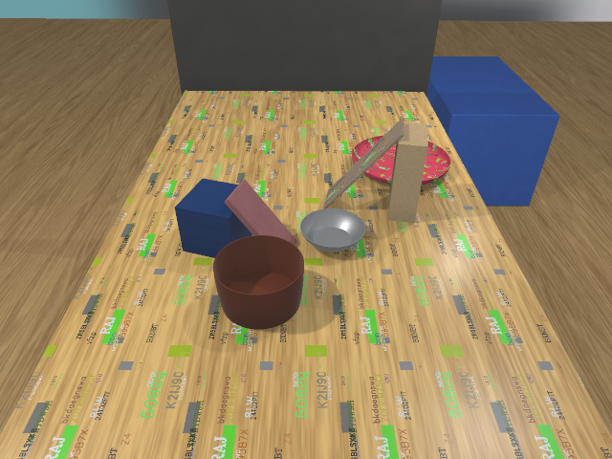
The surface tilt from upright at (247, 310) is 3°.
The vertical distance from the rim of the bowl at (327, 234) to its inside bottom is 26 mm.
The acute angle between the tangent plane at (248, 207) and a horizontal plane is 50°.
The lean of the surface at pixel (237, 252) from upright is 2°.
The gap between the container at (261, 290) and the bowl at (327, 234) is 65 mm.
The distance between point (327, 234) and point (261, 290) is 177 mm.
